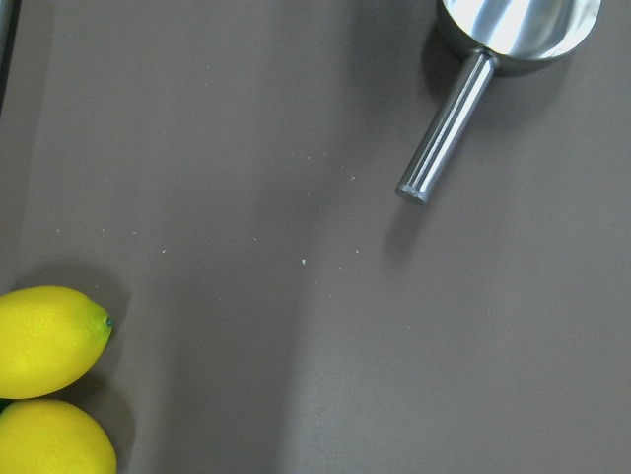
I need the actual distance from the spot at (249, 444) to the spot at (252, 172), not the on-screen one. I need it in millimetres.
187 millimeters.
How far away from the viewer does the spot at (393, 215) sit in millimetres?
310 millimeters.
How far is the spot at (57, 364) from me, looking through this camera in millimetres?
270 millimeters.
Distance of the spot at (276, 85) relative to the spot at (199, 51) in millimetres?
59 millimeters.
The spot at (276, 85) is how far from the camera in millimetres?
315 millimeters.
Tell me the distance from the viewpoint to the spot at (249, 444). I need it in millimetres.
313 millimeters.
Under 700 millimeters from the camera, the spot at (374, 36)? Return a boolean.
True
